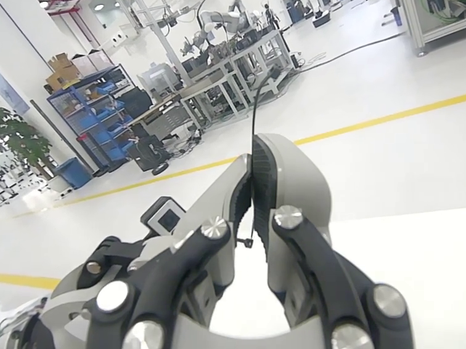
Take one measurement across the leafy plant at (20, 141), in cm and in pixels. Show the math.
Physical span ≈ 55.3 cm
Edges: (12, 152), (33, 126)
Span in the image = sqrt((33 - 12)^2 + (152 - 126)^2) = 33 px
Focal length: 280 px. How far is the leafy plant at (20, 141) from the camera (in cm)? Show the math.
Distance from the camera = focal length * physical span / span in the image = 280 * 55.3 / 33 = 469.2 cm
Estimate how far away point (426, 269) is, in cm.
35.7
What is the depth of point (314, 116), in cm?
277.8
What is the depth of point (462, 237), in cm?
37.1
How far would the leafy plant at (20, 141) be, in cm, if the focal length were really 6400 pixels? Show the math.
Distance from the camera = focal length * physical span / span in the image = 6400 * 55.3 / 33 = 10724.8 cm
